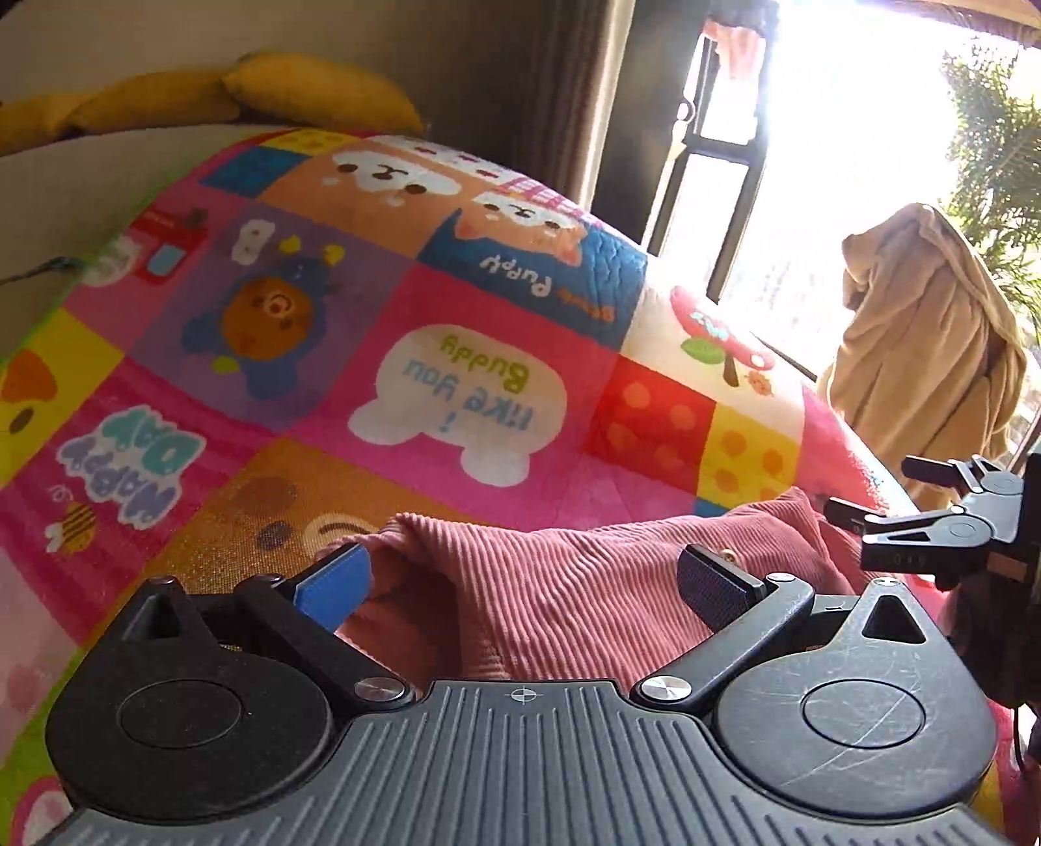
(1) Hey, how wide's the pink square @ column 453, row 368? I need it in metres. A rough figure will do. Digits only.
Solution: 0.19
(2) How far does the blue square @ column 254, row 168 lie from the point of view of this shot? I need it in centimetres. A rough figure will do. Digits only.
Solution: 41
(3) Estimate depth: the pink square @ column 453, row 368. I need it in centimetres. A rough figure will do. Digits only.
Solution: 38
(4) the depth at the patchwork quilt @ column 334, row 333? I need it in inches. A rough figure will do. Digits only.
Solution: 15
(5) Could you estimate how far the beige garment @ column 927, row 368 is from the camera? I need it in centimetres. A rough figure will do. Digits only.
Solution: 67
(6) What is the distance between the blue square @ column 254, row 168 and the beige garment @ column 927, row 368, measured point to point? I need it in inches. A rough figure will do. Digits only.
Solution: 43
